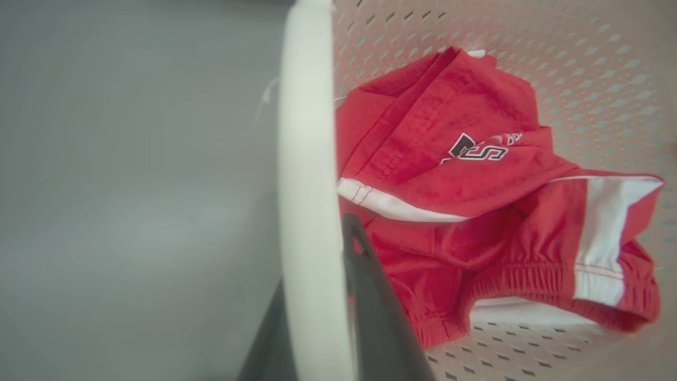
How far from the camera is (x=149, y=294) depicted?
0.623 ft

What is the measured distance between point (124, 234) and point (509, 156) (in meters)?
0.28

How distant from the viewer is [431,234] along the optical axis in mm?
177

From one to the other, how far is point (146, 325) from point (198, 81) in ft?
0.65

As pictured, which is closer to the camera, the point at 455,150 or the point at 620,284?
the point at 620,284

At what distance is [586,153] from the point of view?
0.22 metres

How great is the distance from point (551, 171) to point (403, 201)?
92 mm

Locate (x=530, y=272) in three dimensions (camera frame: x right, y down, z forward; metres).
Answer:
(0.110, 0.041, 0.146)

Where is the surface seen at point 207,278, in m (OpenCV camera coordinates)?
(-0.100, 0.058, 0.194)

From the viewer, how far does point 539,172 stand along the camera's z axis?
15.7 cm

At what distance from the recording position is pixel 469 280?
17.5cm

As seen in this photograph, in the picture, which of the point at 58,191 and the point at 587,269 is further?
the point at 58,191

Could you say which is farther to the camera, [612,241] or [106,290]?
[106,290]

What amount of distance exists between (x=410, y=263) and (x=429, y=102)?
0.364 feet

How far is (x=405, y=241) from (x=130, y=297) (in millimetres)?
206

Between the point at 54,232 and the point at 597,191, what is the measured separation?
1.192ft

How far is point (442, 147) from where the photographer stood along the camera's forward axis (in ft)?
0.56

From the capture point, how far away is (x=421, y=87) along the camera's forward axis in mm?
172

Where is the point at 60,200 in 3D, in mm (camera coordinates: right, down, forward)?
(-214, -1, 188)

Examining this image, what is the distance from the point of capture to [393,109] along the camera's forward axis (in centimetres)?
17.6

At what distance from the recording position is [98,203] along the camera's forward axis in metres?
0.19
